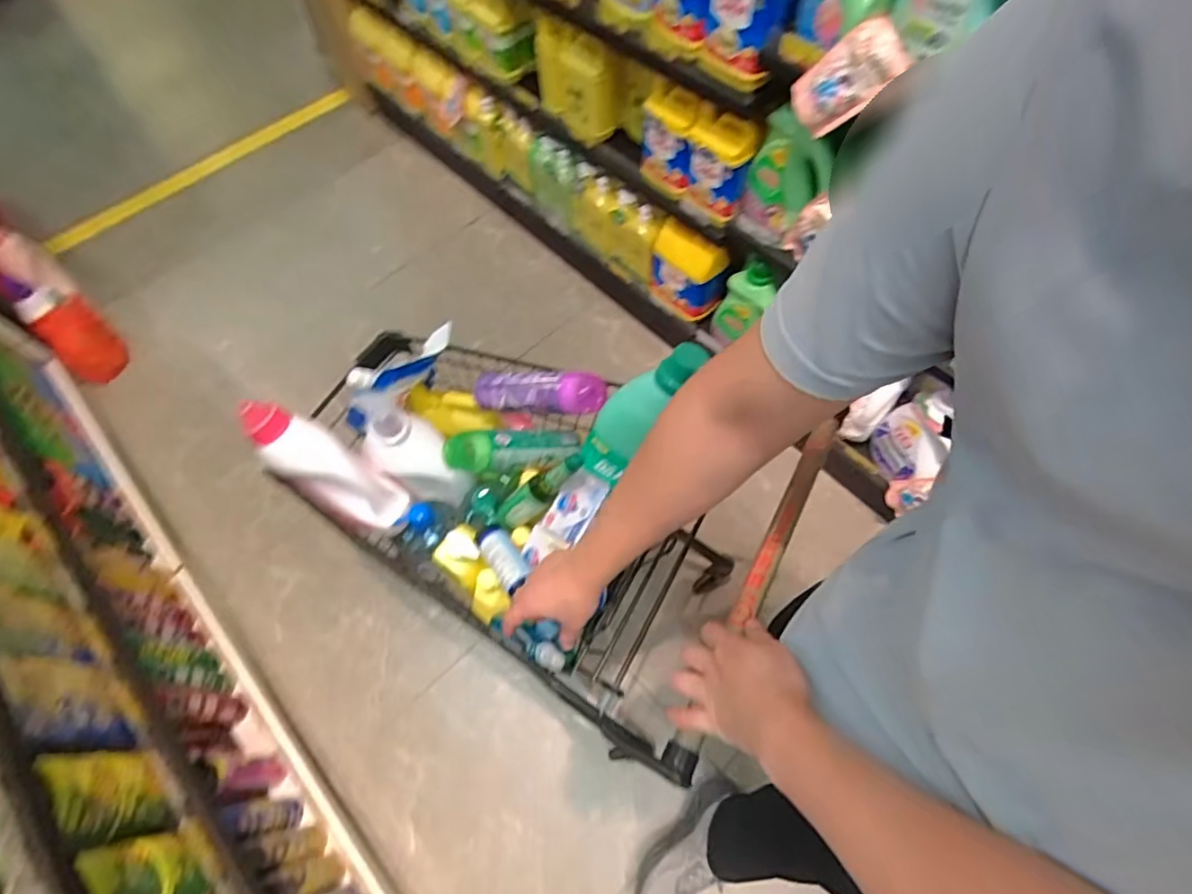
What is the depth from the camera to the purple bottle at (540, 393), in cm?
87.1
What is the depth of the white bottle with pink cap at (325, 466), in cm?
85.1
